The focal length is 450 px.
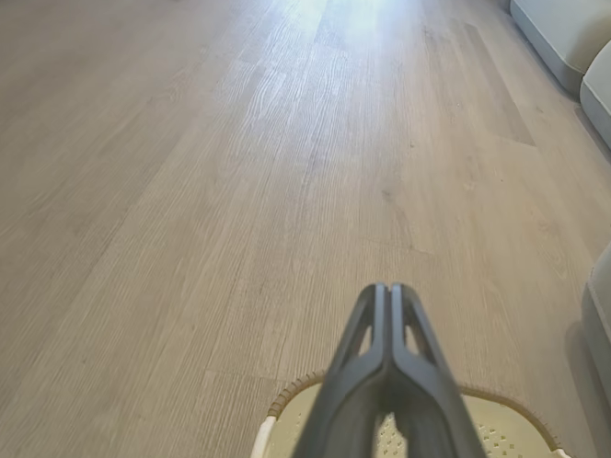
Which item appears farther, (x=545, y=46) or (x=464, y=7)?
(x=464, y=7)

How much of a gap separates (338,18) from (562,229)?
3.888ft

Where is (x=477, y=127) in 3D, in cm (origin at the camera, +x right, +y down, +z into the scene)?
(49.9, -30.3, 127.4)

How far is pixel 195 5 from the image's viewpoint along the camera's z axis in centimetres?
150.4

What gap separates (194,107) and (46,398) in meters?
0.682

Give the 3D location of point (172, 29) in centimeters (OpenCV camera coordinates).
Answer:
(-35.4, -54.2, 133.5)

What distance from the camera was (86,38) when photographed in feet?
3.948

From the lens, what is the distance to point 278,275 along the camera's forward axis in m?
0.730

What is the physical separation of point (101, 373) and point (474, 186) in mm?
824

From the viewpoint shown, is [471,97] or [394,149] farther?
[471,97]

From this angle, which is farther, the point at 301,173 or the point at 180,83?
the point at 180,83

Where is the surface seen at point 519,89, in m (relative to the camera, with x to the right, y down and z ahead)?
(0.799, -0.534, 1.603)

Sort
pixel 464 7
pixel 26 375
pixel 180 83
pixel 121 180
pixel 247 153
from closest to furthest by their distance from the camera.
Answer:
pixel 26 375, pixel 121 180, pixel 247 153, pixel 180 83, pixel 464 7

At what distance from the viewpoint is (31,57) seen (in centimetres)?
108.8

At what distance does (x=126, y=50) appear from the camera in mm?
1197

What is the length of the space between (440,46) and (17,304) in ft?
5.385

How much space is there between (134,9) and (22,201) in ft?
2.767

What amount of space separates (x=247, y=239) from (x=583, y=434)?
60.2 centimetres

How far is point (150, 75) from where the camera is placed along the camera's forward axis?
1.125 meters

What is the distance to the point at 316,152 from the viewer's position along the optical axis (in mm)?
1013

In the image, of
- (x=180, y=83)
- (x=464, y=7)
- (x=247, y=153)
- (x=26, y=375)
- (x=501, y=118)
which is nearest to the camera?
(x=26, y=375)

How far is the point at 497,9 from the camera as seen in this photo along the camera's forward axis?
2.506 meters

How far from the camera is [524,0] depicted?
7.153 ft
